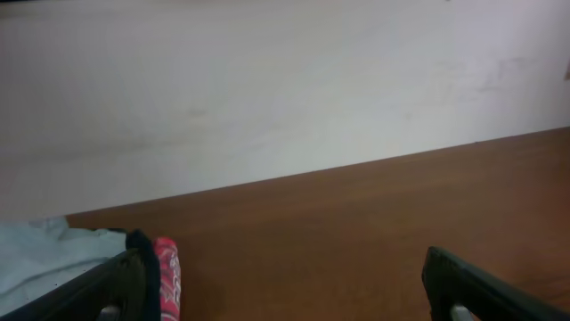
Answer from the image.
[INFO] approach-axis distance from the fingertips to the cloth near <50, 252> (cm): 14
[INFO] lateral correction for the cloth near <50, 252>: left
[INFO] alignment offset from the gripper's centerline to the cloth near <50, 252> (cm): 23 left, 13 down
